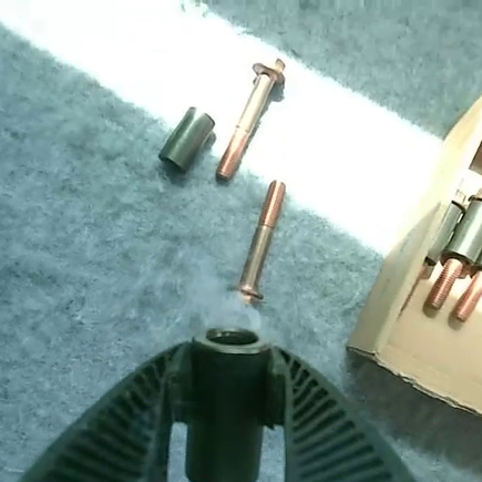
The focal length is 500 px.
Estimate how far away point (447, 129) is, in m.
0.299
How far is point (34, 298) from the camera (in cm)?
27.2
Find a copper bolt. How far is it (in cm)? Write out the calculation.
Pixel: (269, 77)
Edges: (232, 176), (271, 67)
Size in the image = sqrt((271 - 232)**2 + (176 - 67)**2) = 116 px
Real size ~ 6.4 cm
Depth = focal length * real size / size in the image = 500 * 6.4 / 116 = 27.6 cm
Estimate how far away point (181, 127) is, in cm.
27.4
